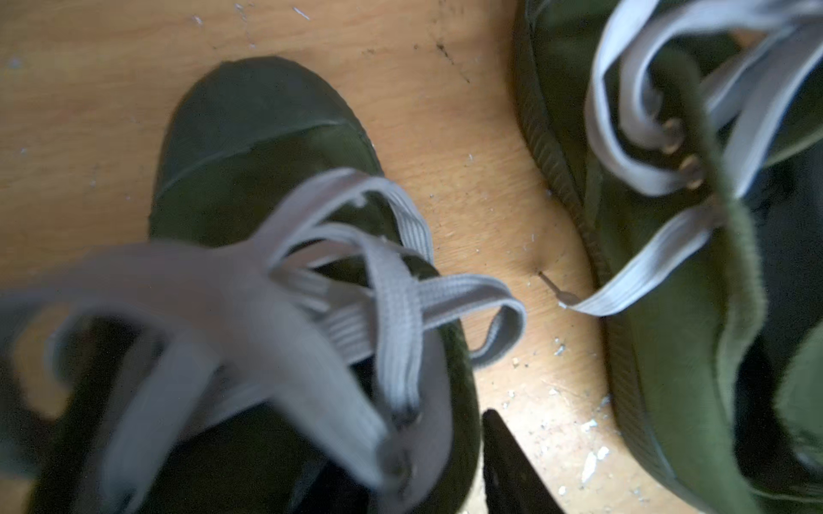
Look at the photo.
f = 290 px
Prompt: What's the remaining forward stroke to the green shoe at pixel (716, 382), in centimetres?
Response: 1.2 cm ahead.

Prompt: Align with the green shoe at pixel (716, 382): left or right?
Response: Right.

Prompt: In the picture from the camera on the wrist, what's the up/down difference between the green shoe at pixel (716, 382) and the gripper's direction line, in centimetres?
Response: About 0.3 cm up.

